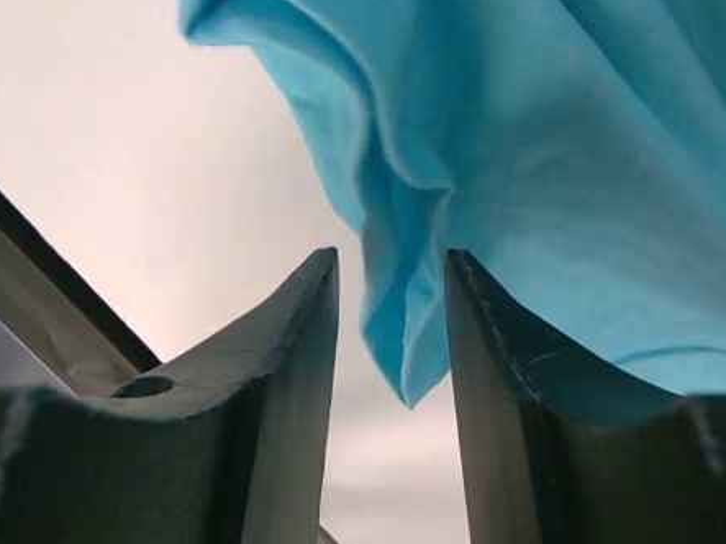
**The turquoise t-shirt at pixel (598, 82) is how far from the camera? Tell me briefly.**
From the viewpoint of this photo, the turquoise t-shirt at pixel (598, 82) is 12.6 cm away.

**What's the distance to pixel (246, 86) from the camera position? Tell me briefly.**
The camera is separated from pixel (246, 86) by 19.5 cm.

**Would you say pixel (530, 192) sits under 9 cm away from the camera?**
No

